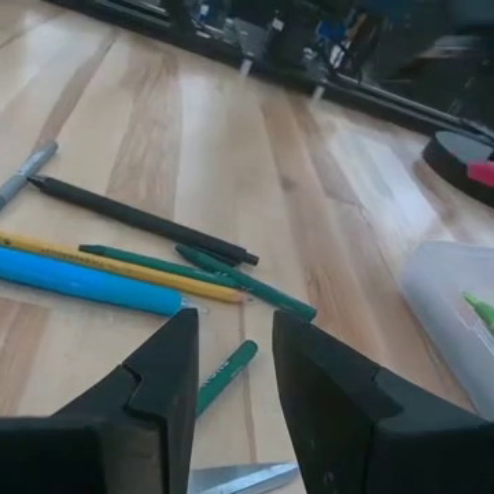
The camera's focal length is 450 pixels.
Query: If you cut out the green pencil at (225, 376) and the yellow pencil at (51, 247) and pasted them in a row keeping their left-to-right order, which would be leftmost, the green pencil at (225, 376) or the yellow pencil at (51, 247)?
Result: the yellow pencil
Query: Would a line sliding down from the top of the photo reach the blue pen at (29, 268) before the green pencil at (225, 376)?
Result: yes
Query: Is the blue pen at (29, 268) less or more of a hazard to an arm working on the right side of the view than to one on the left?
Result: less
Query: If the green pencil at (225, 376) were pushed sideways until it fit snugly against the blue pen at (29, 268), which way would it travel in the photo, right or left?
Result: left
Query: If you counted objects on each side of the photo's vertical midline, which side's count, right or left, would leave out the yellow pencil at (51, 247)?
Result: right
